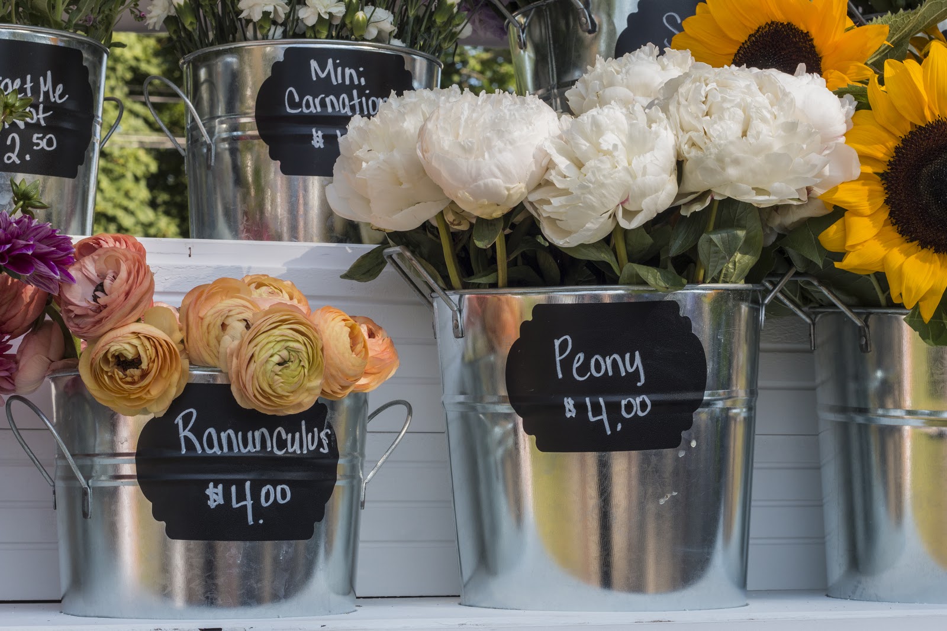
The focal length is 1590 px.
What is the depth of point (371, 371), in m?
1.255
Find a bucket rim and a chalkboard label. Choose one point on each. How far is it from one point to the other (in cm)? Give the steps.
Bucket rim: pixel (312, 45), depth ≈ 146.7 cm
Chalkboard label: pixel (237, 468), depth ≈ 122.6 cm
Difference in the image plane ≈ 37.0 cm
Depth difference = 146.7 - 122.6 = 24.1 cm
Total distance = sqrt(difference in the image plane^2 + depth difference^2) = sqrt(37.0^2 + 24.1^2) = 44.2 cm
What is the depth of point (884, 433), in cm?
135.4
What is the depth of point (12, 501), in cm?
137.9
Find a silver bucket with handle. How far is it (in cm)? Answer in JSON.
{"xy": [599, 441], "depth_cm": 123.8}
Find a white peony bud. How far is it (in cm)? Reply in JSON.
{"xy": [606, 175], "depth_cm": 117.5}
